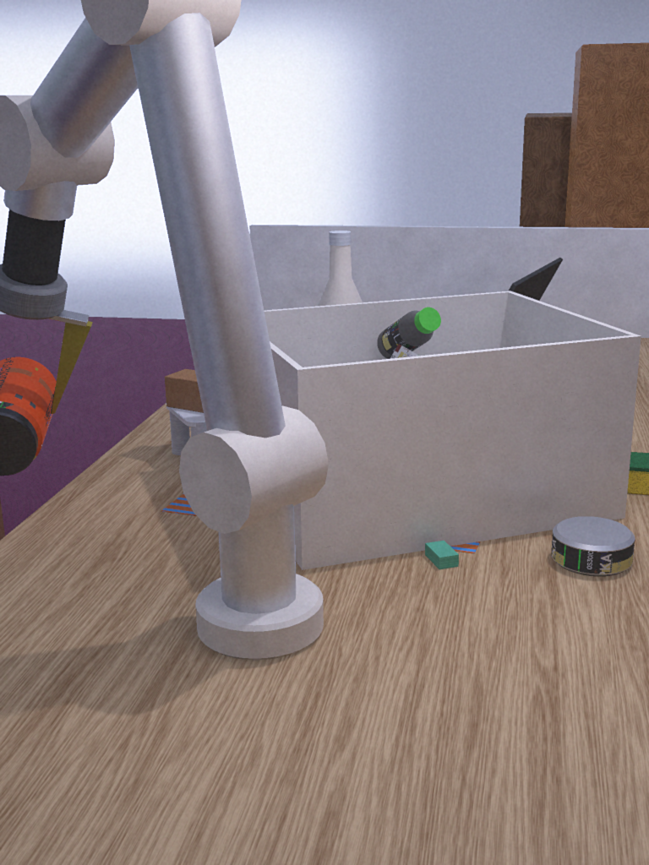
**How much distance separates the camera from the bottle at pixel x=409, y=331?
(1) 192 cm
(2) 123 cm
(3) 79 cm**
(2) 123 cm

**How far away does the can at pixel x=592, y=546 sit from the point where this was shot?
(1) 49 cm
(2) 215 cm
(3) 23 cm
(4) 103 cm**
(4) 103 cm

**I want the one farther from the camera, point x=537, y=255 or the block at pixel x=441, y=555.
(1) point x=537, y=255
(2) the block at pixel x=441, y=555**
(1) point x=537, y=255

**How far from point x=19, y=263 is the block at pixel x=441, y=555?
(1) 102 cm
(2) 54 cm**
(2) 54 cm

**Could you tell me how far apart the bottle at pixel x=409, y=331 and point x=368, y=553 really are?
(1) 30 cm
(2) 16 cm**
(1) 30 cm

